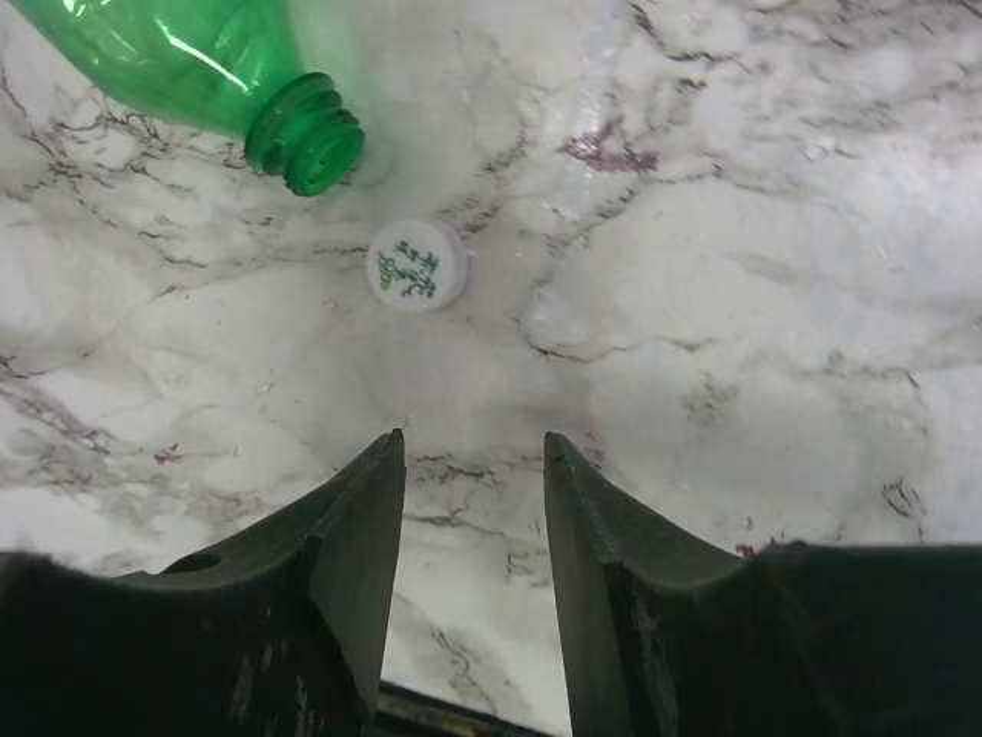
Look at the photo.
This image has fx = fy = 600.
how far till the fingertips are even with the bottle at (209, 65)
[A] 5 cm [B] 3 cm [C] 7 cm
[C] 7 cm
What distance lies between the small white cap at (418, 257) and the tips of the gripper?
[A] 7 cm [B] 4 cm
[A] 7 cm
does the gripper need to shift left to line up with the bottle at (209, 65)
[A] No [B] Yes
[B] Yes
